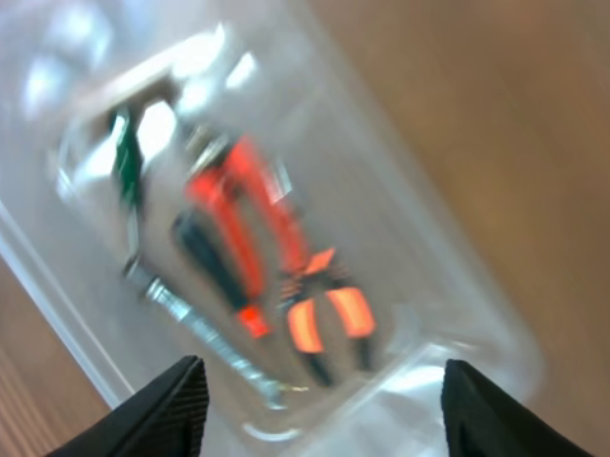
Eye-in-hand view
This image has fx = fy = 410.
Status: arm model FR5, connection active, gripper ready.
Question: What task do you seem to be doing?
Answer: Probably picking tools from a bin

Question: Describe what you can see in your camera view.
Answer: A blurry view shows a clear plastic bin holding several hand tools with red, orange, black and green handles, on a brown surface, with two dark gripper fingers at the bottom edge.

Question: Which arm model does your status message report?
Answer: The arm model reported is FR5.

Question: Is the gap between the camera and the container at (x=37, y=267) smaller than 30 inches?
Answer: yes

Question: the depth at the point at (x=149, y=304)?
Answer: about 11.9 inches

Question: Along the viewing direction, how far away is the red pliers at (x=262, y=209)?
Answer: about 12.5 inches

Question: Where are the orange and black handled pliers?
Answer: In the clear plastic bin

